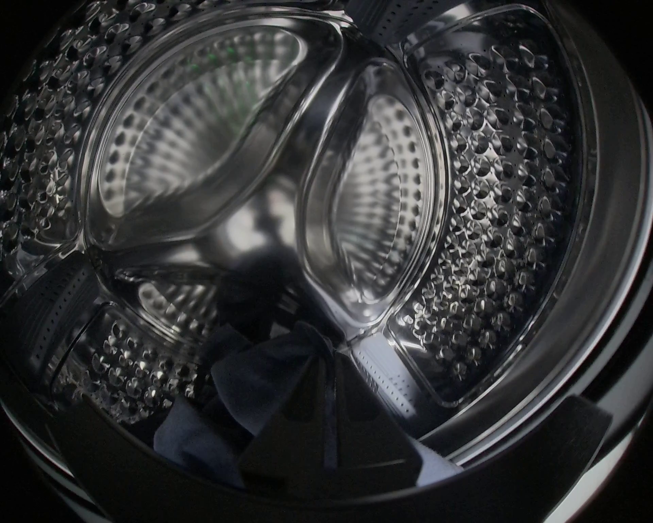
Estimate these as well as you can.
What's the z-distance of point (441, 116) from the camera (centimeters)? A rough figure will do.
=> Estimated at 15 centimeters.
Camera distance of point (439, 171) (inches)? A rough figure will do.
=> 8 inches, roughly.
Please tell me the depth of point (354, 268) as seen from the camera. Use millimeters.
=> I'd estimate 241 millimeters.
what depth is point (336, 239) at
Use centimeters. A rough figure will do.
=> Around 20 centimeters.
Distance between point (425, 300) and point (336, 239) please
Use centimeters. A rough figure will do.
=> Somewhere around 18 centimeters.
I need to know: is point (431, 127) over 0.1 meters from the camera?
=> yes
